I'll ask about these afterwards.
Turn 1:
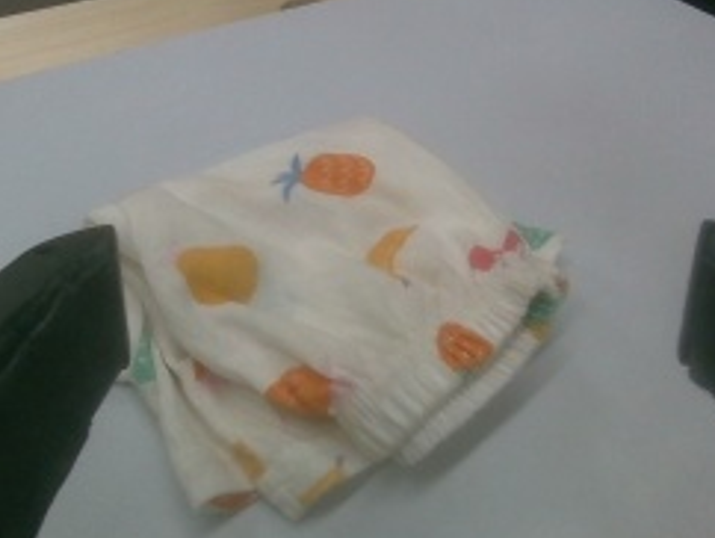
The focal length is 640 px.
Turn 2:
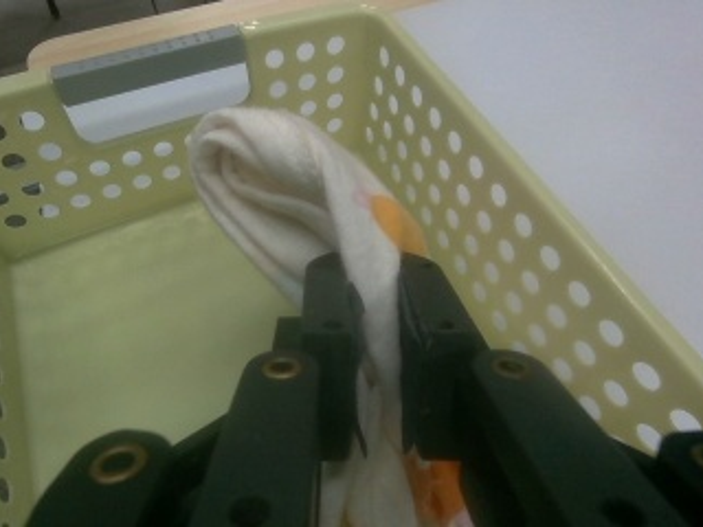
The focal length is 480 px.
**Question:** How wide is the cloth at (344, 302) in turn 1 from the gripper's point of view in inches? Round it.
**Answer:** 6 inches.

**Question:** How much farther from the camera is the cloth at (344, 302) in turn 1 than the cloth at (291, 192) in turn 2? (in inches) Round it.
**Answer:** 4 inches.

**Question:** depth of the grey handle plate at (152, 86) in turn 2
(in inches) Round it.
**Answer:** 8 inches.

